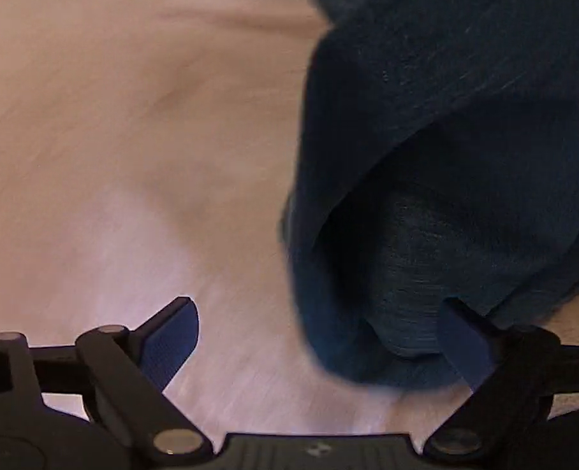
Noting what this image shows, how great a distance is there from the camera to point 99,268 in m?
0.319

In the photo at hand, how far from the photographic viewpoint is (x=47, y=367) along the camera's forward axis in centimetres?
9.3

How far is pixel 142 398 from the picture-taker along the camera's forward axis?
0.078 metres

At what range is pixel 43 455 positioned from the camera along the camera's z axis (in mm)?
57

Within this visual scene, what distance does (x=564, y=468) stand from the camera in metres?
0.052

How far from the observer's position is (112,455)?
6.0cm

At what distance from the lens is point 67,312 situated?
0.307 m

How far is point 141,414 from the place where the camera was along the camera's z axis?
74 mm

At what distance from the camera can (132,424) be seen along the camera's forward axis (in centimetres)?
7.1
